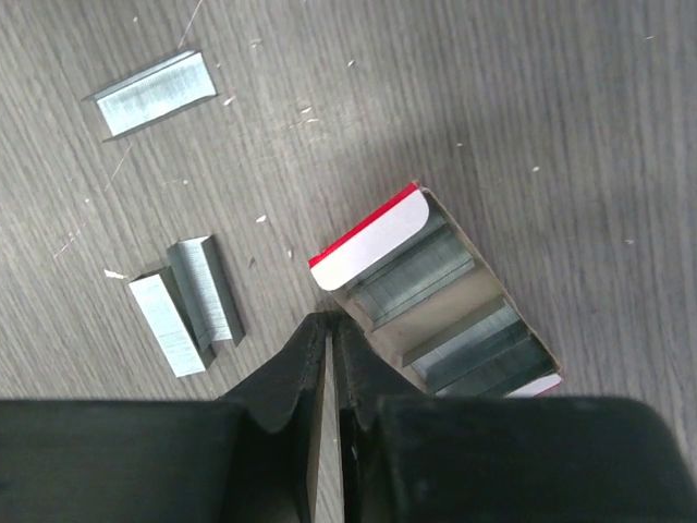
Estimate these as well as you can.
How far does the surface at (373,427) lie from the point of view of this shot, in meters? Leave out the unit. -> 0.040
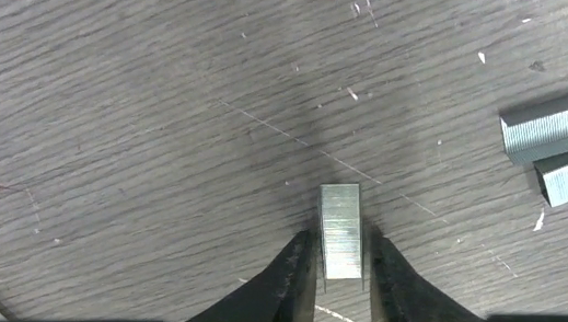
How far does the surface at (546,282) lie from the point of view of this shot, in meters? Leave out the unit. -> 0.148
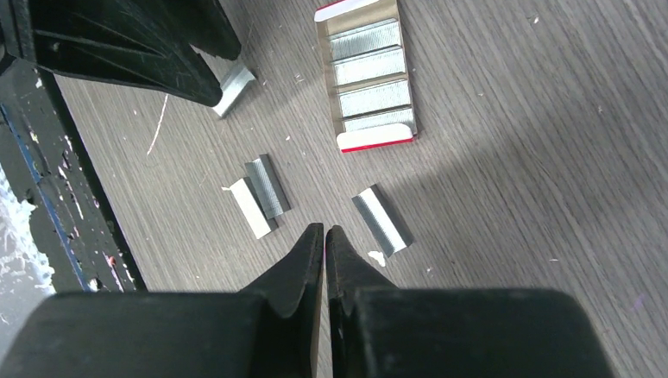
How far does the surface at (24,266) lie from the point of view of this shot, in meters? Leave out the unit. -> 0.356
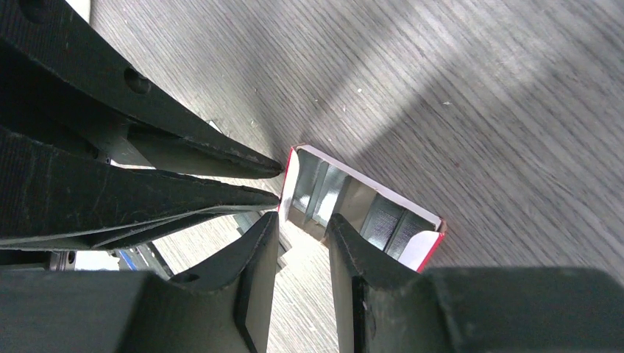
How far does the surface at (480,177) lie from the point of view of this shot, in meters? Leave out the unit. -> 0.108
